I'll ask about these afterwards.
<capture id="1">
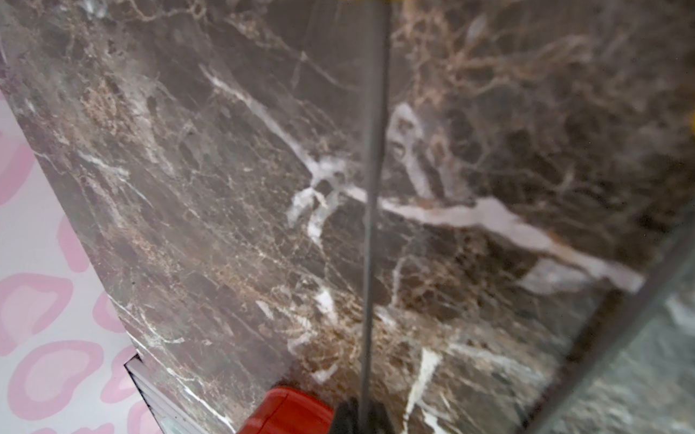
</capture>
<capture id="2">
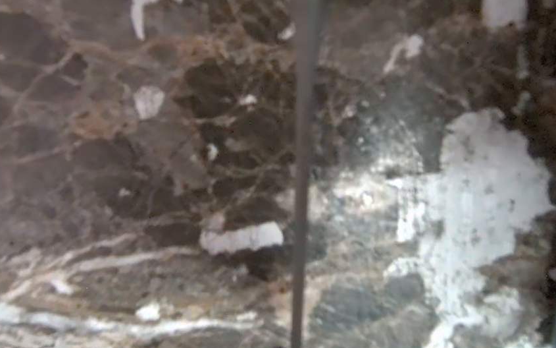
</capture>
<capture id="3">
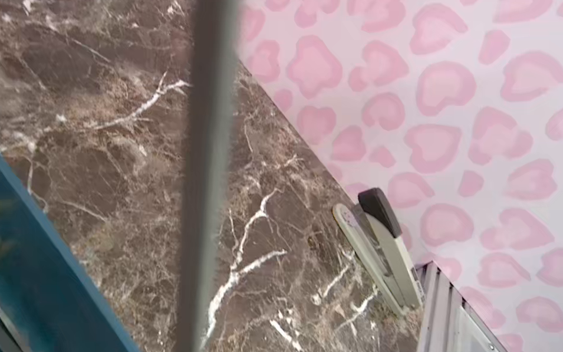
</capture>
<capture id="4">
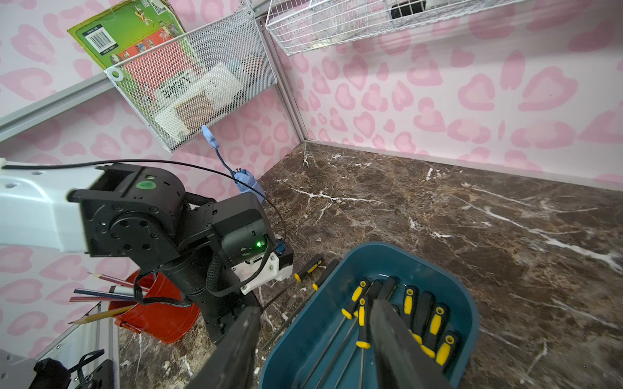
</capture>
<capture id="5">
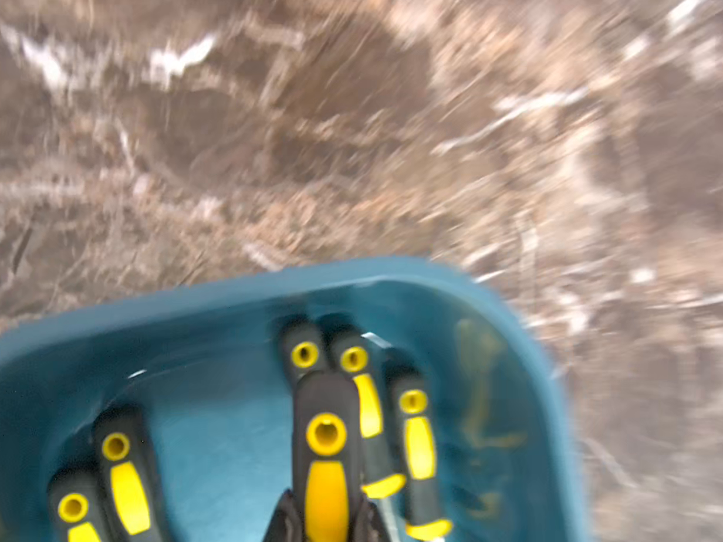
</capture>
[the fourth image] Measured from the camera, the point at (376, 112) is 57.3 centimeters away.
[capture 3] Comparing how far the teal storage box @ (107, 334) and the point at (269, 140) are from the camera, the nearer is the teal storage box @ (107, 334).
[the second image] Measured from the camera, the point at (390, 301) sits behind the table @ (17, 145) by 2.2 centimeters.
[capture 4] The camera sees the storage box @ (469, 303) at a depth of 23.1 centimeters.
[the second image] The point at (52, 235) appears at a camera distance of 10.0 centimeters.
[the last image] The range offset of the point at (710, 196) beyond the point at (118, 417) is 10.2 centimeters.
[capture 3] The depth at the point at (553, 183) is 62.7 centimeters.
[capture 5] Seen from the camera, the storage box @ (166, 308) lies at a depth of 8.4 centimeters.
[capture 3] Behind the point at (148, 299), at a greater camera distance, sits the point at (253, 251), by 11.9 centimeters.
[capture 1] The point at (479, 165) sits 7.2 centimeters from the camera.
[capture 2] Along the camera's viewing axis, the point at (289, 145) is 8.9 centimeters out.
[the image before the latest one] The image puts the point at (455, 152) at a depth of 48.7 centimeters.
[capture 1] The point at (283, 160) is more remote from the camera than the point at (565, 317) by 2.9 centimeters.
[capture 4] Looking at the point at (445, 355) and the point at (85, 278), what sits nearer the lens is the point at (445, 355).
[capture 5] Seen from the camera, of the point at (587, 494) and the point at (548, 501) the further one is the point at (587, 494).
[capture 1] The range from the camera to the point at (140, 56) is 12.2 centimeters.
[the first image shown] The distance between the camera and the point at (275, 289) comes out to 14.3 centimeters.
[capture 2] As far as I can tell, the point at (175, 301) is 11.0 centimeters from the camera.
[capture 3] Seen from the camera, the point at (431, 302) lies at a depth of 61.7 centimeters.
